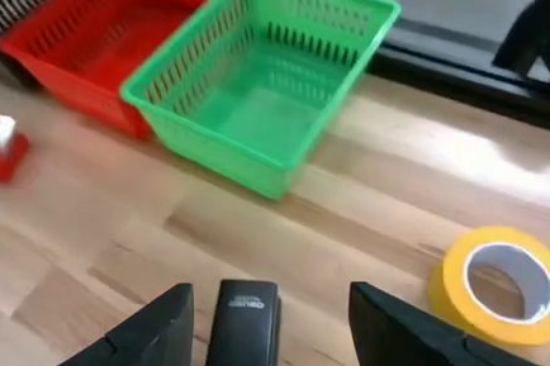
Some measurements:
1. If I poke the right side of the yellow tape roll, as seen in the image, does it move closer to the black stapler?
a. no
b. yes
b
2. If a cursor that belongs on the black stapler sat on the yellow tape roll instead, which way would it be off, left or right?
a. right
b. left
a
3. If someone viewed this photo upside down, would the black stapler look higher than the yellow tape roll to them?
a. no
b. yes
b
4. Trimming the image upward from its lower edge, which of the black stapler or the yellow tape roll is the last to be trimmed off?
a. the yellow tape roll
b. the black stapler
a
